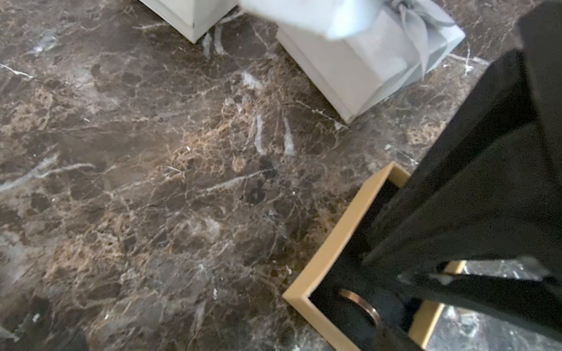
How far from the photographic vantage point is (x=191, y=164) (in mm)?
146

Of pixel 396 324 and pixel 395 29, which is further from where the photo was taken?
pixel 395 29

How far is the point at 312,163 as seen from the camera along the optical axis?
0.167 metres

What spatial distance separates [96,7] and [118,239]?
0.139 meters

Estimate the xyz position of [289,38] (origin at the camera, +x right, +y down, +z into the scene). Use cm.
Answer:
(0.3, -7.8, 18.0)

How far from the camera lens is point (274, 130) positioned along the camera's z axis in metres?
0.168

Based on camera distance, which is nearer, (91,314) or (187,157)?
(91,314)

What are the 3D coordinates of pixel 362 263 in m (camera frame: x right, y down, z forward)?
(0.033, 0.035, 0.130)

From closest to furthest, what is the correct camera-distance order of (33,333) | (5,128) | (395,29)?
(33,333) → (5,128) → (395,29)

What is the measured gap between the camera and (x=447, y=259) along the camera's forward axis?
93 mm

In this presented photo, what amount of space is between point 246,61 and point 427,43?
0.097 metres

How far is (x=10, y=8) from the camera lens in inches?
5.78

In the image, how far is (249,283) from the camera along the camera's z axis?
0.436 feet

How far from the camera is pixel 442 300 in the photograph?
11.5 centimetres

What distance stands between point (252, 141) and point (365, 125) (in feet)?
0.235

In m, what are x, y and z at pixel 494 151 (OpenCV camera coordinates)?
(0.050, -0.005, 0.079)

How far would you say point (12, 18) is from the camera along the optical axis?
145mm

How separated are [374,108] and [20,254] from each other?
7.99 inches

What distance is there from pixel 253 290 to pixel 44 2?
20.0cm

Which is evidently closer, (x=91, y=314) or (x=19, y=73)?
(x=91, y=314)

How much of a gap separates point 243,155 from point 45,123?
104 mm

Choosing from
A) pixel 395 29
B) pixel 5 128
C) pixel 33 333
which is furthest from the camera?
pixel 395 29

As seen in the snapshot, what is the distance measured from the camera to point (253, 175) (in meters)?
0.153
